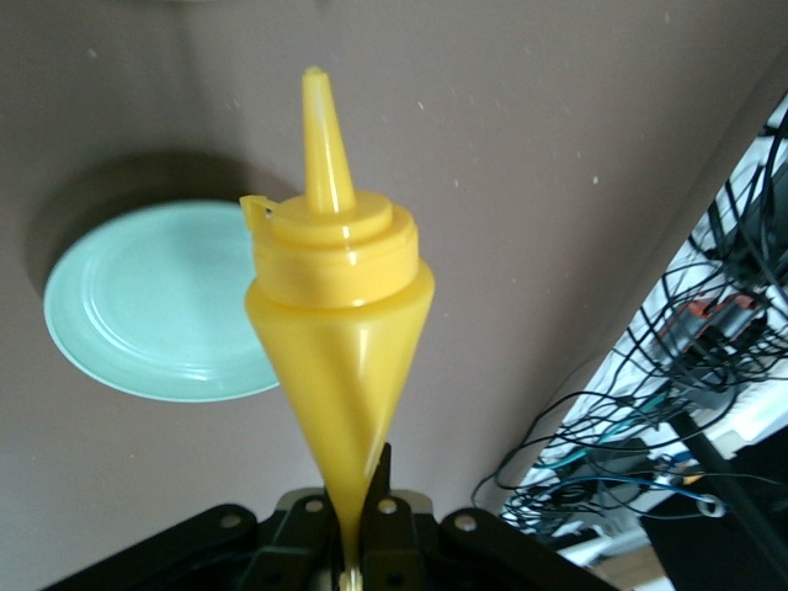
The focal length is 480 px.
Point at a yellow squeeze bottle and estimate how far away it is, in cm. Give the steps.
Location: (342, 286)
Edges: (268, 352), (432, 293)
Size in pixels = √((432 − 268)² + (352 − 293)²) = 174 px
True size ≈ 4.9 cm
Distance from the camera = focal length × true size ÷ size in pixels = 480 × 4.9 ÷ 174 = 13.5 cm
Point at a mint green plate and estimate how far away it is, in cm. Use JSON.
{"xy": [143, 298], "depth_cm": 33.5}
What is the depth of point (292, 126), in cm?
28.7
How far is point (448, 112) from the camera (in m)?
0.313
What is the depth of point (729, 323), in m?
0.598
